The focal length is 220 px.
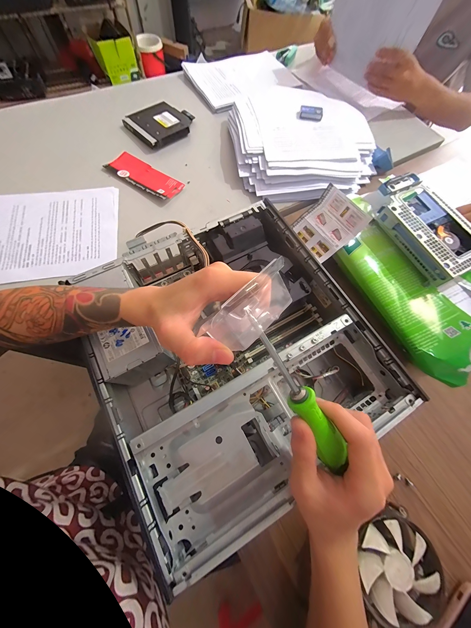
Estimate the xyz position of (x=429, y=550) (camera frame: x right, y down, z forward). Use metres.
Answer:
(0.220, 0.269, 0.248)

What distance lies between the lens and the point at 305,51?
2.469 feet

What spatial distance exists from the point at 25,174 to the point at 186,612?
154.6 centimetres

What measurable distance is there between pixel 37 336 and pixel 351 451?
0.322m

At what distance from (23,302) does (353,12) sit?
103.1 centimetres

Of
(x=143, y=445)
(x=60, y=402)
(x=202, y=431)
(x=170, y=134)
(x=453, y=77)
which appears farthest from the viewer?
(x=60, y=402)

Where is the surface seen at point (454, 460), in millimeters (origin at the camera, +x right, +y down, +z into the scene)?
(336, 224, 334)

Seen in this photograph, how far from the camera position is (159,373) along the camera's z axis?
0.351 m

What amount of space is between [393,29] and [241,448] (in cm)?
100.7

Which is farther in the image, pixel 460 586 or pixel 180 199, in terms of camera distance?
pixel 180 199

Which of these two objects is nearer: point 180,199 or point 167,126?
point 180,199

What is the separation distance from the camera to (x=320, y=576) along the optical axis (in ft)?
0.658

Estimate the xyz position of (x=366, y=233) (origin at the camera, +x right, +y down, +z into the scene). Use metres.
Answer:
(0.244, -0.150, 0.408)

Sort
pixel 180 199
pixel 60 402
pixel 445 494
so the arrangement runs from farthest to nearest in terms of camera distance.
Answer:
1. pixel 60 402
2. pixel 180 199
3. pixel 445 494

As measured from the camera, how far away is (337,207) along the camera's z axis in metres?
0.406

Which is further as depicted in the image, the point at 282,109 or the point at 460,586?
the point at 282,109

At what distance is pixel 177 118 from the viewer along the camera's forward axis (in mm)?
556

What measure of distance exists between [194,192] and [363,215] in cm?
35.2

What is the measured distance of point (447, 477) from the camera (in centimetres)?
33.0

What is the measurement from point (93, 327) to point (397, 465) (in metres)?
0.464

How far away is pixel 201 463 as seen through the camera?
0.831ft

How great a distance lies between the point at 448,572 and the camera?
29.6cm

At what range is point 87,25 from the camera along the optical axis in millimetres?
1575
